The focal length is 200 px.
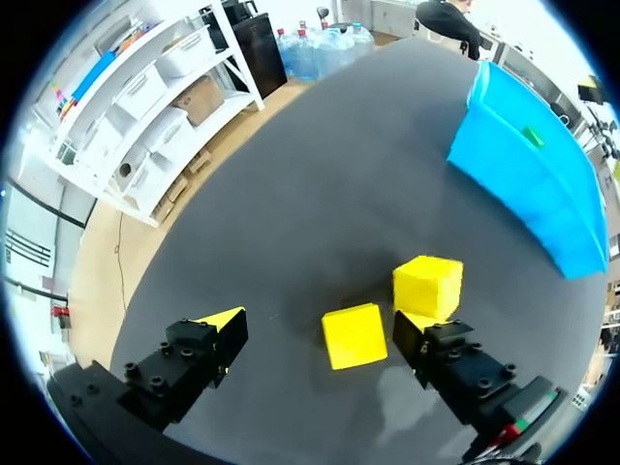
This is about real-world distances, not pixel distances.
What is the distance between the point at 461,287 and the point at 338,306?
0.09 metres

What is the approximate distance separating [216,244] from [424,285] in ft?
0.50

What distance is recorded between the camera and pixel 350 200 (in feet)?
0.50

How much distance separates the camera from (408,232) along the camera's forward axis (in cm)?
13.9

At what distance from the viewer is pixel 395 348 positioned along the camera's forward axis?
0.12 m

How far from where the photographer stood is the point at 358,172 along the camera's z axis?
157mm

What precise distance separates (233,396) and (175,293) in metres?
0.10

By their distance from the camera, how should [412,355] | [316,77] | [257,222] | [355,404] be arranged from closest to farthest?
[412,355], [355,404], [257,222], [316,77]

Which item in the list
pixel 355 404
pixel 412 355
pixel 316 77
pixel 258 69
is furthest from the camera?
pixel 316 77

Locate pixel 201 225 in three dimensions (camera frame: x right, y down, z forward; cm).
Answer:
(-10.4, -1.0, 16.0)

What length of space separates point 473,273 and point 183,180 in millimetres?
1409

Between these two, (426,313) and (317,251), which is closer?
(426,313)

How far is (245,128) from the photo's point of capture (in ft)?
3.82

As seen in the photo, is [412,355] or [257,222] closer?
[412,355]

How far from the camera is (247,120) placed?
3.882 feet

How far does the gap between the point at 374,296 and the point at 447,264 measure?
5.3cm

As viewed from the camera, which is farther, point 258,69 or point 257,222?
point 258,69

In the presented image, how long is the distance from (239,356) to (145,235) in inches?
57.18

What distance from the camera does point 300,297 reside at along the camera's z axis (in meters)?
0.13

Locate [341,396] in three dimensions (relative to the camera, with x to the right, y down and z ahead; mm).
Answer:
(15, 111, 109)

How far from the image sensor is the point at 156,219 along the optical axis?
101.2cm

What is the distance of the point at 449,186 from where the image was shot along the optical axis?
0.478 ft

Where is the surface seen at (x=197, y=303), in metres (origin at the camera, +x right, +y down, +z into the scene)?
(-0.101, 0.055, 0.140)
